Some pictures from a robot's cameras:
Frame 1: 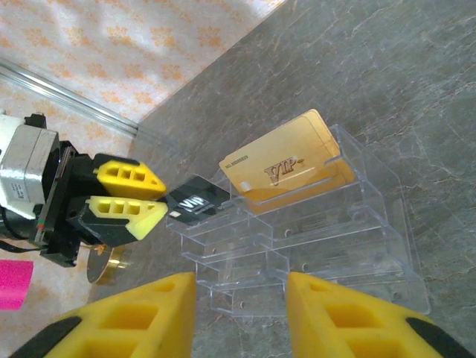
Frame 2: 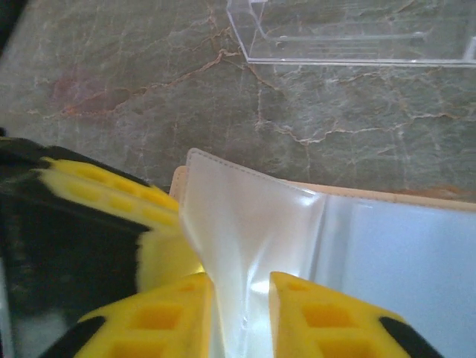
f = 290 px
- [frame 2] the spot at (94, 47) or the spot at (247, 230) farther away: spot at (94, 47)
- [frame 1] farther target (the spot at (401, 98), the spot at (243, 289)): spot at (243, 289)
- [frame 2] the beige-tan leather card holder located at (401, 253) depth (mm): 105
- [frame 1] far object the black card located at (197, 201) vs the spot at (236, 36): spot at (236, 36)
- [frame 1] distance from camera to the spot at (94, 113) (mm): 808
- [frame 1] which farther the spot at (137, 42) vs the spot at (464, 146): spot at (137, 42)
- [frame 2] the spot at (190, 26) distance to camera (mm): 184
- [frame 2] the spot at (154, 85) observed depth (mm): 183
